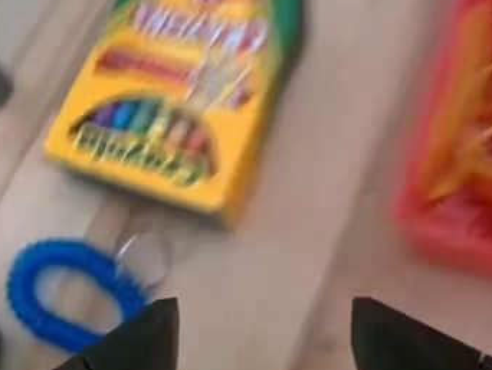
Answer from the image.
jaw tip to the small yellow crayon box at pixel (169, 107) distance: 9 cm.
